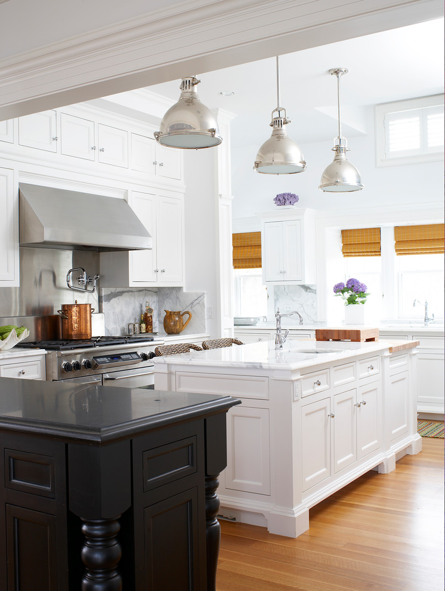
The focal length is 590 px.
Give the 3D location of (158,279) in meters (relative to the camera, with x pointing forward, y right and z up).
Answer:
(5.53, -0.60, 0.15)

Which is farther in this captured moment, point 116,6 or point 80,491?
point 116,6

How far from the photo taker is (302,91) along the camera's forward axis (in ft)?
16.4

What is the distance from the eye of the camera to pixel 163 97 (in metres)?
5.20

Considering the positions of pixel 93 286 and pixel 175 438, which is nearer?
pixel 175 438

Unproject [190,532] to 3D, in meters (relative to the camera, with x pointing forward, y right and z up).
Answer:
(1.78, -0.10, -0.71)

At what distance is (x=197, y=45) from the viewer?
206 centimetres

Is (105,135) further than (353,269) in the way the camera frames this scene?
No

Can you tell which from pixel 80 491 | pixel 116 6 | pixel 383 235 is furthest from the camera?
pixel 383 235

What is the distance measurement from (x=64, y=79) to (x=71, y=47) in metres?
0.13

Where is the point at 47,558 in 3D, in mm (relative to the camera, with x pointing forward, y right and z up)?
(1595, -474, -712)

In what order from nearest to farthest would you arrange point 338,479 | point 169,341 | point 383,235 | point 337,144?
point 338,479, point 337,144, point 169,341, point 383,235

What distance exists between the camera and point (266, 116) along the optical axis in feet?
19.9

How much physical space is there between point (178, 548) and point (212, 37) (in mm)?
1659

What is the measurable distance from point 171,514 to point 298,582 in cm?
122

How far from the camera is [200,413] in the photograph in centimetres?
177

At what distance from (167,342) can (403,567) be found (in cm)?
296

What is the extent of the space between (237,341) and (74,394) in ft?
9.11

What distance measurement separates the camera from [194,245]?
5828 millimetres

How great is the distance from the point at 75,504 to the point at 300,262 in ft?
18.6

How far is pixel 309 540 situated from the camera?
121 inches

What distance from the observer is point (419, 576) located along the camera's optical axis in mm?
2656

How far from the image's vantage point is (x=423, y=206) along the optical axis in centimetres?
644
